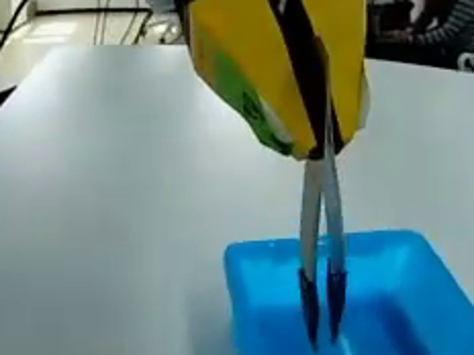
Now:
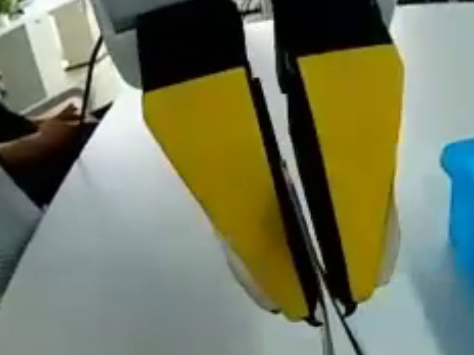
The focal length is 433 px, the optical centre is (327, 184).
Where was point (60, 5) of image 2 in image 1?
out of view
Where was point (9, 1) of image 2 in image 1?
out of view
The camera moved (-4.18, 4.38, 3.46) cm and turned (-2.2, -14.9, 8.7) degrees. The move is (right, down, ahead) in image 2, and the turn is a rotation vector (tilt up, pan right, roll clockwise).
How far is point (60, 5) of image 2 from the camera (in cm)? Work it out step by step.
In image 1: out of view, so can't triangulate
Depth by eye ~ 312.9 cm
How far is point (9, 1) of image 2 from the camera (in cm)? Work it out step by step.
In image 1: out of view, so can't triangulate
Depth by eye ~ 263.0 cm
